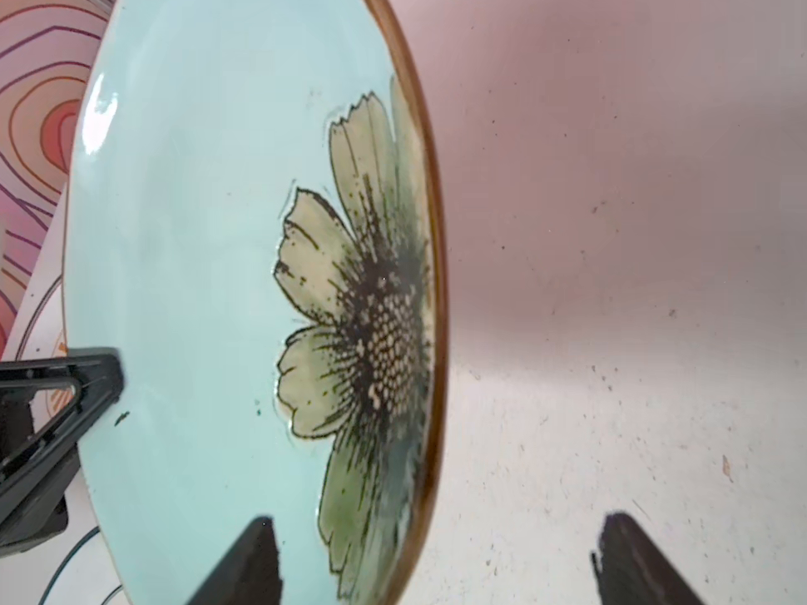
The Euclidean distance from the gripper fingertips to the pale green flower plate at x=254, y=251 is 10 cm.
